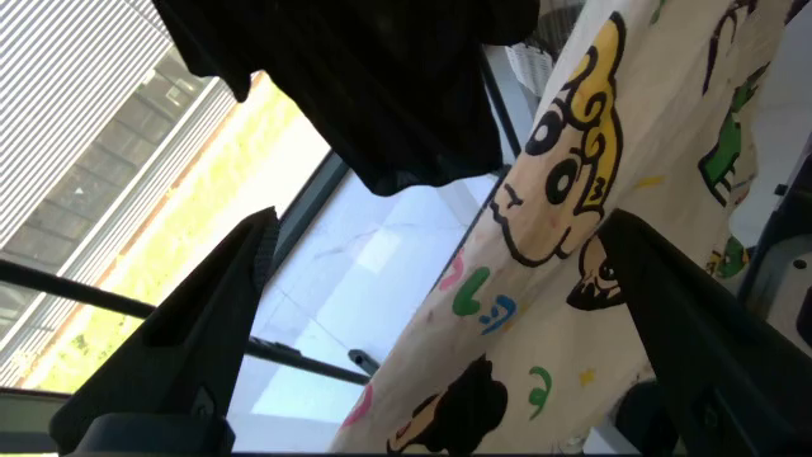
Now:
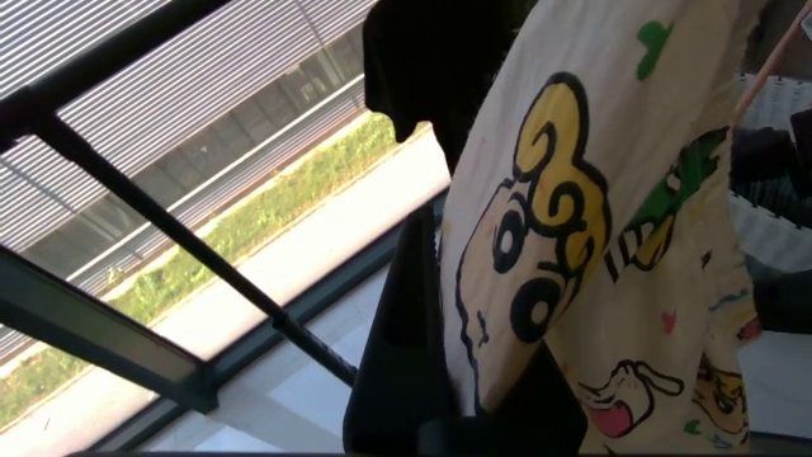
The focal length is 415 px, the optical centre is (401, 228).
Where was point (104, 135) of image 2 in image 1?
out of view
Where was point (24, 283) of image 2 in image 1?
out of view
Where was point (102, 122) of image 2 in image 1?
out of view
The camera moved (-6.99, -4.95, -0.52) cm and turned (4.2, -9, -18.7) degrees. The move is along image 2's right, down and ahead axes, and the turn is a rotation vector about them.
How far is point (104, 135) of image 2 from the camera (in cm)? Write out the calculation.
Same point in image 1: out of view, so can't triangulate
Depth by eye ≈ 93.5 cm
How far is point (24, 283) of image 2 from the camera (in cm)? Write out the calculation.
Same point in image 1: out of view, so can't triangulate
Depth by eye ≈ 87.5 cm
